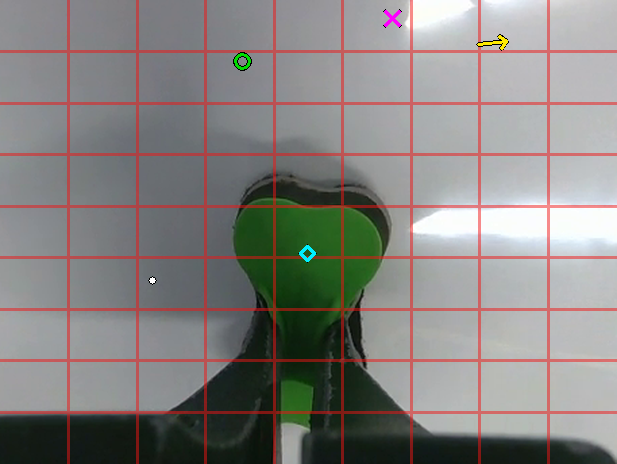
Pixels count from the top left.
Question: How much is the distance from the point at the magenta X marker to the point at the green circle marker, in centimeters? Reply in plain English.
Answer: distance from the point at the magenta X marker to the point at the green circle marker is roughly 3.4 centimetres

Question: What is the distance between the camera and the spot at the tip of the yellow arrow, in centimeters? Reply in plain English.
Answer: Looking through the camera, the spot at the tip of the yellow arrow is about 11.6 centimetres away.

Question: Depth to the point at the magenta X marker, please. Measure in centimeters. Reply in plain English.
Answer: In camera coordinates, the point at the magenta X marker has a depth of 11.6 centimetres.

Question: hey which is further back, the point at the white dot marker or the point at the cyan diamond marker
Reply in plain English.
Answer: Ranking the point at the white dot marker and the point at the cyan diamond marker by depth, the farther comes out as the point at the white dot marker.

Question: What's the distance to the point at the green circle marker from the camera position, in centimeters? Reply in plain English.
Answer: The distance between the camera and the point at the green circle marker comes out to 12.0 centimetres.

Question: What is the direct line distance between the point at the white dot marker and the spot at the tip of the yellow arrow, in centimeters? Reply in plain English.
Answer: The spot at the tip of the yellow arrow lies at a distance from the point at the white dot marker of about 10.4 centimetres.

